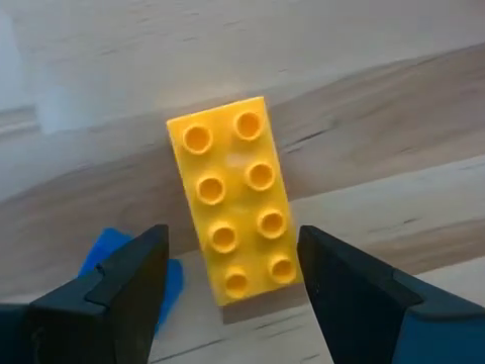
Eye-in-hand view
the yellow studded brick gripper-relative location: Left by 0.2 centimetres, up by 1.6 centimetres and back by 0.1 centimetres.
